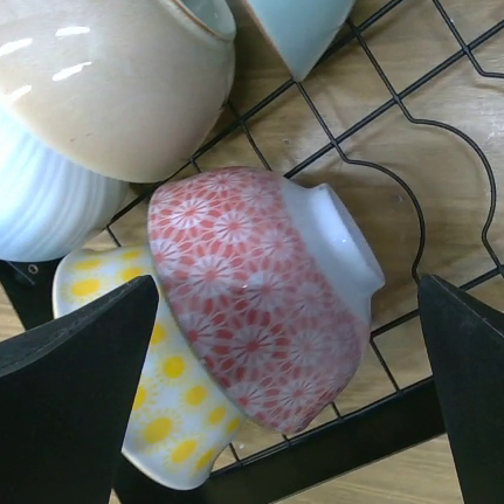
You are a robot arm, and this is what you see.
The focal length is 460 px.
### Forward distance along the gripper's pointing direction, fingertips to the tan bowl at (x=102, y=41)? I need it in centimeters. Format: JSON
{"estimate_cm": 6.5}

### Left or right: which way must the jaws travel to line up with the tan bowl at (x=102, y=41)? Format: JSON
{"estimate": "left"}

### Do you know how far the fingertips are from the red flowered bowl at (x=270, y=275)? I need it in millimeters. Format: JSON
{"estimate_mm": 6}

